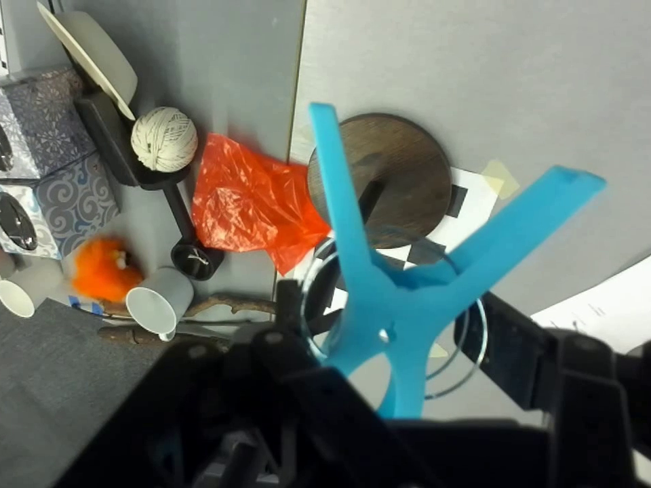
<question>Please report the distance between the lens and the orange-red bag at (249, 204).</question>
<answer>around 0.651 metres</answer>
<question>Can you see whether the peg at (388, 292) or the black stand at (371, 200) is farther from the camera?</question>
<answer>the black stand</answer>
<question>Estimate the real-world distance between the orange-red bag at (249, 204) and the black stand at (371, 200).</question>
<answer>around 0.173 metres</answer>
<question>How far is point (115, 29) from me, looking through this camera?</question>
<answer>around 0.607 metres</answer>
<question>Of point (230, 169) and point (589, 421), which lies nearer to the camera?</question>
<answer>point (589, 421)</answer>
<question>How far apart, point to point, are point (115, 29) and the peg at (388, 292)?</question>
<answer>around 0.604 metres</answer>
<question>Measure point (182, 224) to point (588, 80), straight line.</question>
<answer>around 0.508 metres</answer>
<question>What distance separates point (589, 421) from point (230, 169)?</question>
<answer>around 0.577 metres</answer>
